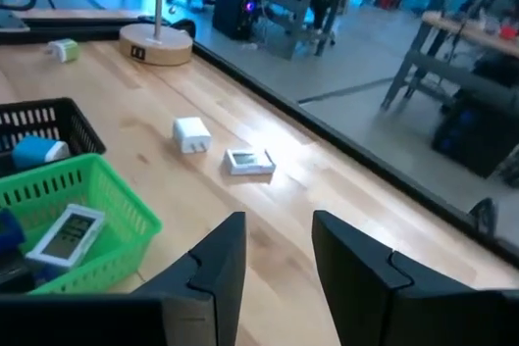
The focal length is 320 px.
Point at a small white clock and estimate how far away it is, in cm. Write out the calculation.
Location: (245, 161)
Edge pixels: (225, 162), (273, 162)
Span in the image = 273 - 225 = 48 px
Real span ≈ 6.3 cm
Depth = focal length * real span / span in the image = 320 * 6.3 / 48 = 42.0 cm
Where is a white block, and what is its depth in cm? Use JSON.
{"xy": [191, 135], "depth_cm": 40.6}
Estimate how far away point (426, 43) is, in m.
2.843
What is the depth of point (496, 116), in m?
2.317
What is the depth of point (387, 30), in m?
5.392
